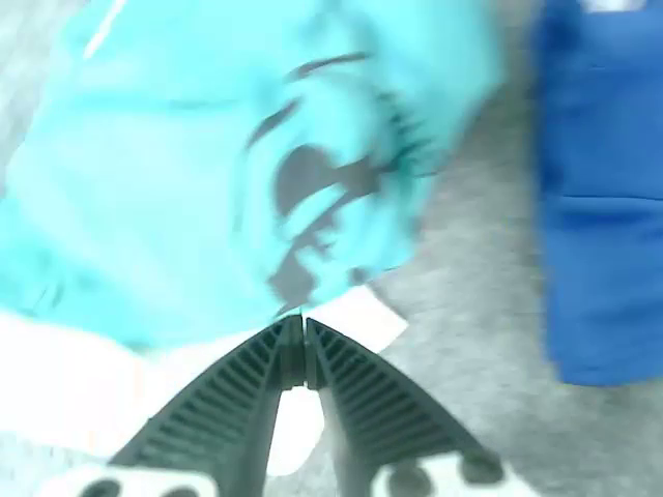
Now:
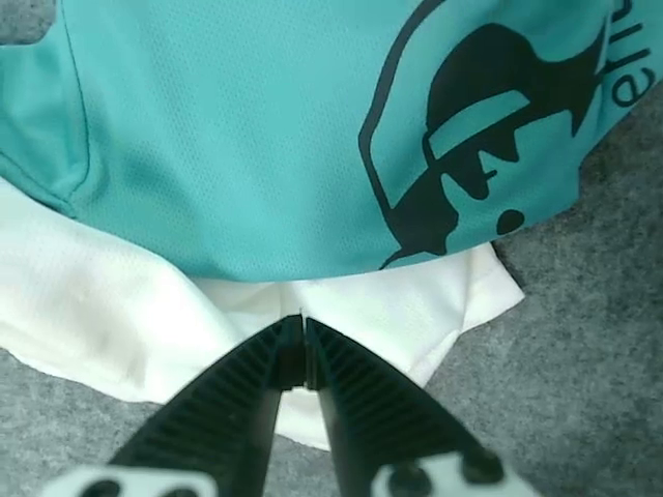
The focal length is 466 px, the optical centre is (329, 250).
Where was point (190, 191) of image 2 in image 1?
[120, 290]
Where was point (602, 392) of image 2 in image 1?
[493, 395]
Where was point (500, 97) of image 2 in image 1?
[322, 193]
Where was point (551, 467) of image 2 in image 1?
hidden
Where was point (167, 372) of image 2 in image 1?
[121, 425]
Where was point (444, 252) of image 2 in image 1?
[314, 304]
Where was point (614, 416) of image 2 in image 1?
[509, 414]
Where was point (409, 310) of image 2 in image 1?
hidden
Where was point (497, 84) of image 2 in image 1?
[318, 183]
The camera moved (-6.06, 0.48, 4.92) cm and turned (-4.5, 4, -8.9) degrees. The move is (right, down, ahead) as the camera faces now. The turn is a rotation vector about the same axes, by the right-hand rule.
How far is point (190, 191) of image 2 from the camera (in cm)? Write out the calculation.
Match in image 1: (120, 290)
Lens distortion: small
Without the rotation = (120, 290) rotated by (4.5, -4, 8.9) degrees = (79, 218)
Parallax in x = 79 - 190 = -111 px
Pixels from centre = 79 - 329 = -250 px
Depth = (focal length · move right - pixels from centre · move ahead) / parallax = (466 · (-6.06) - (-250) · 4.92) / (-111) = (-2823.96 - (-1230)) / (-111) = -1593.96 / (-111) = 14.4 cm
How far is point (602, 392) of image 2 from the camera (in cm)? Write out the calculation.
Match in image 1: (493, 395)
Lens distortion: small
Without the rotation = (493, 395) rotated by (4.5, -4, 8.9) degrees = (434, 373)
Parallax in x = 434 - 602 = -168 px
Pixels from centre = 434 - 329 = 105 px
Depth = (focal length · move right - pixels from centre · move ahead) / parallax = (466 · (-6.06) - 105 · 4.92) / (-168) = (-2823.96 - 516.6) / (-168) = -3340.56 / (-168) = 19.9 cm
